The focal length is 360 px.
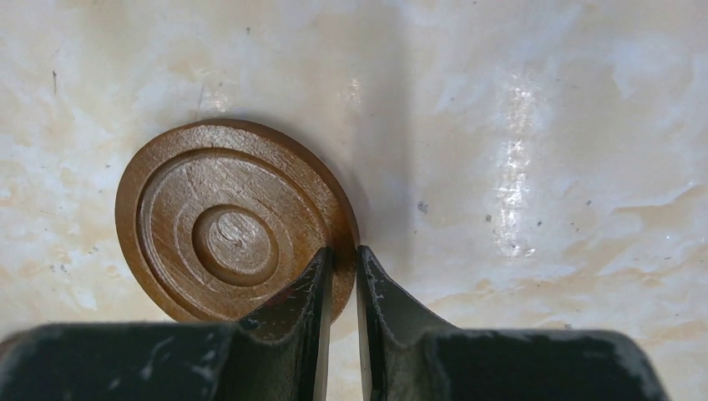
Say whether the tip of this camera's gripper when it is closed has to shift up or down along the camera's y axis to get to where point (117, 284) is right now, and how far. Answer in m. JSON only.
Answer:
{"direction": "down", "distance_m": 0.023}

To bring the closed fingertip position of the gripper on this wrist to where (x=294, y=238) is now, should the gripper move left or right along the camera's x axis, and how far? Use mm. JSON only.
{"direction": "left", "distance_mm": 21}

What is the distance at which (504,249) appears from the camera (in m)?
0.146

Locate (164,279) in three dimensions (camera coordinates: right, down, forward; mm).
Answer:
(-89, 36, 169)

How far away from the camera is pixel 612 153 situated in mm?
126

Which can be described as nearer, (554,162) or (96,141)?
(554,162)

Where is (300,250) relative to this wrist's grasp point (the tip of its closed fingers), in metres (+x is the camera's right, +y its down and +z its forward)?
(-0.019, -0.001, 0.004)

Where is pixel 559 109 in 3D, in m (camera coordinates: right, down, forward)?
(0.071, -0.032, 0.123)

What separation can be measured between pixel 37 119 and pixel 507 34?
0.197m

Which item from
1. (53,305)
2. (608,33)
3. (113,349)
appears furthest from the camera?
(53,305)

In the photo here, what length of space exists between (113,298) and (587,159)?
234mm

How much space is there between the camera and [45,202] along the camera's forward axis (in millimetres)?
177

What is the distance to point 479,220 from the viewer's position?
0.143 metres

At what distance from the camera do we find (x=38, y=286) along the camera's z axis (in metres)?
0.201

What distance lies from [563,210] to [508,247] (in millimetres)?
25

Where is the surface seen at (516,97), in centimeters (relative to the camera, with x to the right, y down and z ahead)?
(5.6, -3.7, 12.4)

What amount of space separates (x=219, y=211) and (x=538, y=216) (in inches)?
5.11

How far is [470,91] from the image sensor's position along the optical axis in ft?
0.413

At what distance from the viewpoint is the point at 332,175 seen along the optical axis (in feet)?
0.476

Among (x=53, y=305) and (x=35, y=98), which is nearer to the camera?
(x=35, y=98)

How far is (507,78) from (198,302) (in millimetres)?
163

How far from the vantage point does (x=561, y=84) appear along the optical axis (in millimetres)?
120

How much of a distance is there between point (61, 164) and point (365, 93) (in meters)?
0.147

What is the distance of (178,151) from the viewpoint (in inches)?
5.74

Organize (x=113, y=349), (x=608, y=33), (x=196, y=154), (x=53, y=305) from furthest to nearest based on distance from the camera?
(x=53, y=305)
(x=196, y=154)
(x=608, y=33)
(x=113, y=349)

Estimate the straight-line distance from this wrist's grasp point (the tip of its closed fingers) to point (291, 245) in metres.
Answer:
0.023

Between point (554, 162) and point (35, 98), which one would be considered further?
point (35, 98)
